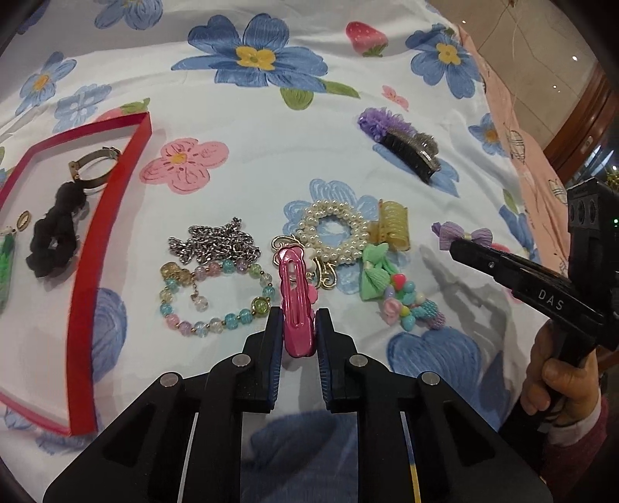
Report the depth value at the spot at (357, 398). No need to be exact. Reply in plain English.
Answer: Seen from the camera, the spot at (357, 398) lies at a depth of 7 cm.
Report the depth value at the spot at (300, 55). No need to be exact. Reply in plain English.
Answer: Seen from the camera, the spot at (300, 55) lies at a depth of 35 cm.
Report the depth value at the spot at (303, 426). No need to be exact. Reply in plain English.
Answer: Seen from the camera, the spot at (303, 426) lies at a depth of 9 cm.
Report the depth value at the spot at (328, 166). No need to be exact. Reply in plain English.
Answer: Seen from the camera, the spot at (328, 166) lies at a depth of 23 cm.
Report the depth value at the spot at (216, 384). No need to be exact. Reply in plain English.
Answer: Seen from the camera, the spot at (216, 384) lies at a depth of 7 cm.
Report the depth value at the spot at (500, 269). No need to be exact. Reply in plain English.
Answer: Seen from the camera, the spot at (500, 269) lies at a depth of 13 cm.
